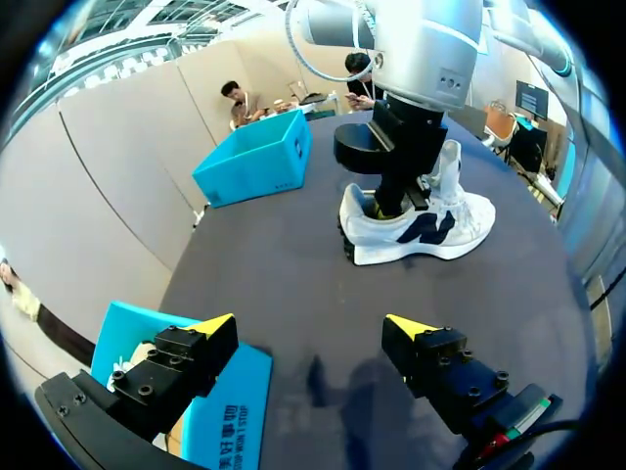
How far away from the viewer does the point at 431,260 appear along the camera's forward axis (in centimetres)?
29.5

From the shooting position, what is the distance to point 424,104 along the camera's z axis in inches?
5.06

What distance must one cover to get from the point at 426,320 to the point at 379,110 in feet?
0.889

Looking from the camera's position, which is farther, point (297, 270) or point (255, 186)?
point (255, 186)

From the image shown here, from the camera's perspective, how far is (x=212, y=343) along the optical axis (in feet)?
0.258

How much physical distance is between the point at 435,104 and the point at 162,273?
175.4cm

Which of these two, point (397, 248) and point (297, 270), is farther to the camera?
point (297, 270)

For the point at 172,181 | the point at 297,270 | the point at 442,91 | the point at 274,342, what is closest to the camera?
the point at 442,91

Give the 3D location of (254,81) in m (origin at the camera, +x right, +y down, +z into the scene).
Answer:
(-0.713, -1.991, 1.978)

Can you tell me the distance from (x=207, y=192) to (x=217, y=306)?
0.362 meters

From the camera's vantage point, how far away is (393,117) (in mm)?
158

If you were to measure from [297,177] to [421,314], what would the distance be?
421 millimetres

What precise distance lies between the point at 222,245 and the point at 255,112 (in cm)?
223.7

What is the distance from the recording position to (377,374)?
8.39 inches

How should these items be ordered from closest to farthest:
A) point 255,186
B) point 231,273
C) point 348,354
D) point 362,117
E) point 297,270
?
point 348,354, point 297,270, point 231,273, point 255,186, point 362,117

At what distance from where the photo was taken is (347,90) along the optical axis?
73.68 inches

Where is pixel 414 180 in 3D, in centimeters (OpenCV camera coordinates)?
(11.6, -6.7, 20.6)

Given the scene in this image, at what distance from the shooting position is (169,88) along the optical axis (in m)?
1.336

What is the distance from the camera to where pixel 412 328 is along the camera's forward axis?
0.082m

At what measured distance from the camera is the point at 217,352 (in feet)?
0.269

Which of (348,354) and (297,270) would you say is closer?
(348,354)

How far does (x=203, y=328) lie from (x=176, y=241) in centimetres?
187.6

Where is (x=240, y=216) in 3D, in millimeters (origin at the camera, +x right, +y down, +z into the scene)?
(-190, -61, 528)
